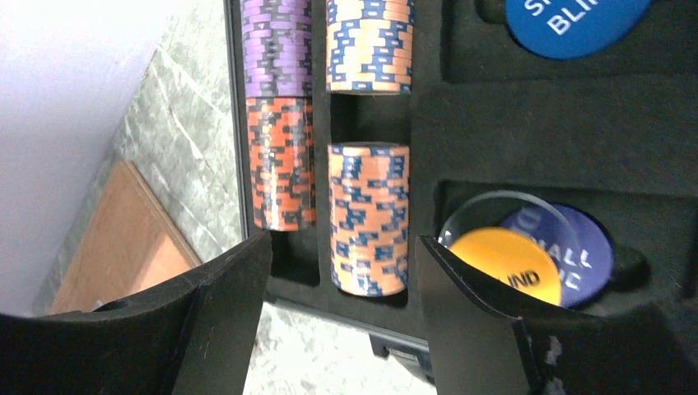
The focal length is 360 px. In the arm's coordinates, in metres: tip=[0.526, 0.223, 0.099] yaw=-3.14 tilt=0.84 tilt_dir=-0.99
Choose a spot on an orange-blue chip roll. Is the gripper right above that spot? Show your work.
Orange-blue chip roll: pixel (367, 217)
Spot straight below the gripper: (357, 232)
Gap right in the picture ≈ 0.004 m
Gap up in the picture ≈ 0.008 m
Picture right, in the arm's axes = (cos(yaw), sin(yaw)) = (cos(-3.14), sin(-3.14)) = (-1.000, -0.002)
Picture up, in the arm's axes = (-sin(yaw), cos(yaw)) = (0.002, -1.000)
Move = gap right × picture right + gap up × picture up = 0.004 × (-1.000, -0.002) + 0.008 × (0.002, -1.000) = (-0.004, -0.008) m
New position = tip + move = (0.526, 0.223) + (-0.004, -0.008) = (0.522, 0.215) m
Length of the move = √((-0.004)² + (-0.008)²) = 0.009 m
Lined up (within 0.02 m)? 0.009 < 0.02, so yes
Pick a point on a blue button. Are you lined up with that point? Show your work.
Blue button: pixel (576, 25)
Spot straight below the gripper: (357, 232)
Gap right in the picture ≈ 0.075 m
Gap up in the picture ≈ 0.086 m
Picture right, in the arm's axes = (cos(yaw), sin(yaw)) = (cos(-3.14), sin(-3.14)) = (-1.000, -0.002)
Picture up, in the arm's axes = (-sin(yaw), cos(yaw)) = (0.002, -1.000)
Move = gap right × picture right + gap up × picture up = 0.075 × (-1.000, -0.002) + 0.086 × (0.002, -1.000) = (-0.075, -0.086) m
New position = tip + move = (0.526, 0.223) + (-0.075, -0.086) = (0.451, 0.137) m
Length of the move = √((-0.075)² + (-0.086)²) = 0.114 m
Lined up (within 0.02 m)? 0.114 ≥ 0.02, so no
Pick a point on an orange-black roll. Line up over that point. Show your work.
Orange-black roll: pixel (282, 160)
Spot straight below the gripper: (357, 232)
Gap right in the picture ≈ -0.045 m
Gap up in the picture ≈ 0.030 m
Picture right, in the arm's axes = (cos(yaw), sin(yaw)) = (cos(-3.14), sin(-3.14)) = (-1.000, -0.002)
Picture up, in the arm's axes = (-sin(yaw), cos(yaw)) = (0.002, -1.000)
Move = gap right × picture right + gap up × picture up = -0.045 × (-1.000, -0.002) + 0.030 × (0.002, -1.000) = (0.045, -0.030) m
New position = tip + move = (0.526, 0.223) + (0.045, -0.030) = (0.571, 0.193) m
Length of the move = √(0.045² + (-0.030)²) = 0.054 m
Lined up before the move (within 0.02 m)? 0.054 ≥ 0.02, so no
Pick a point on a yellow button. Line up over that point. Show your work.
Yellow button: pixel (503, 263)
Spot straight below the gripper: (357, 232)
Gap right in the picture ≈ 0.059 m
Gap up in the picture ≈ -0.008 m
Picture right, in the arm's axes = (cos(yaw), sin(yaw)) = (cos(-3.14), sin(-3.14)) = (-1.000, -0.002)
Picture up, in the arm's axes = (-sin(yaw), cos(yaw)) = (0.002, -1.000)
Move = gap right × picture right + gap up × picture up = 0.059 × (-1.000, -0.002) + (-0.008) × (0.002, -1.000) = (-0.059, 0.008) m
New position = tip + move = (0.526, 0.223) + (-0.059, 0.008) = (0.467, 0.231) m
Length of the move = √((-0.059)² + 0.008²) = 0.060 m
Lined up before the move (within 0.02 m)? 0.060 ≥ 0.02, so no
